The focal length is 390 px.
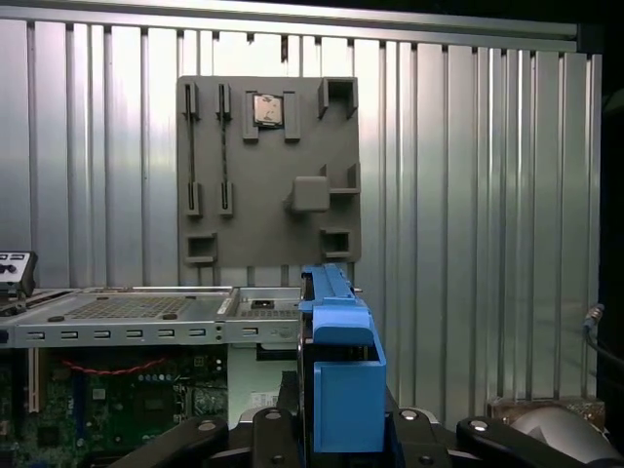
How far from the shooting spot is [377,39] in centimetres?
46.8

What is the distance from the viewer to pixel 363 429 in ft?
0.35

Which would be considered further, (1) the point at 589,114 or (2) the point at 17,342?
(1) the point at 589,114

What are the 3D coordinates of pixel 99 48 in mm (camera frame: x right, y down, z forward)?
(-239, -215, 430)

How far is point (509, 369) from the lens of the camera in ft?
1.62

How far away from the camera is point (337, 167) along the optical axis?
456mm

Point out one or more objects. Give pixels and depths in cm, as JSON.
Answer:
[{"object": "grey fixture plate", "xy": [268, 166], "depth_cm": 44.6}]

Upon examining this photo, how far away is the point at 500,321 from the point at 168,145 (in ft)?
1.52

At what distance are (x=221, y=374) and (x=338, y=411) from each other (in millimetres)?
358

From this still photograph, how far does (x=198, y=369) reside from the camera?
1.409ft

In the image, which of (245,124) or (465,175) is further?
(465,175)

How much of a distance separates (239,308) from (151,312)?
11.1 centimetres

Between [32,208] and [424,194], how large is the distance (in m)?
0.46

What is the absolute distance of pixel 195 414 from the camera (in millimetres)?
430

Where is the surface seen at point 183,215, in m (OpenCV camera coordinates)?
(-0.146, -0.026, 0.437)

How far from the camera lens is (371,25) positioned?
466 millimetres

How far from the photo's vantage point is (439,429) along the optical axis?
10.8 centimetres

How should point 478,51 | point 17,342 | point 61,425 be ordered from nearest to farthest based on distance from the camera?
point 17,342 → point 61,425 → point 478,51
